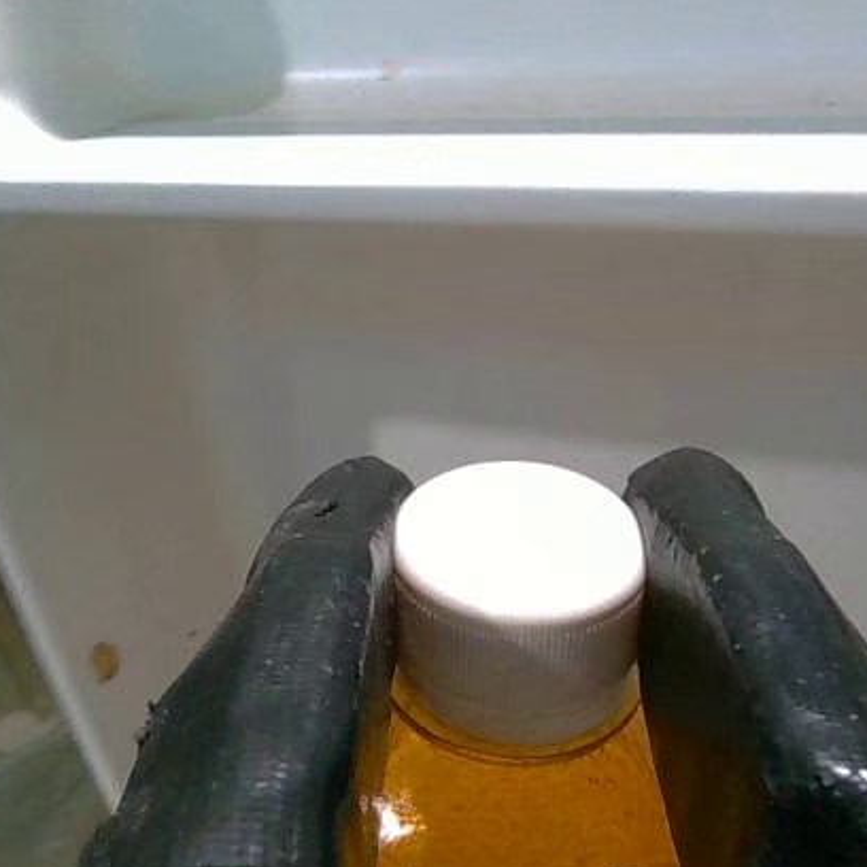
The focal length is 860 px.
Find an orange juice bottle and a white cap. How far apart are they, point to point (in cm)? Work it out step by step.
Orange juice bottle: pixel (528, 863), depth ~ 9.0 cm
White cap: pixel (519, 555), depth ~ 8.2 cm
Offset in the image plane ~ 3.3 cm
Depth offset = 9.0 - 8.2 = 0.8 cm
Straight-line distance = sqrt(offset in the image plane**2 + depth offset**2) = sqrt(3.3**2 + 0.8**2) = 3.4 cm
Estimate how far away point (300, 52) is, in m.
0.198
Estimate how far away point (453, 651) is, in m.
0.079
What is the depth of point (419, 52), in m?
0.187
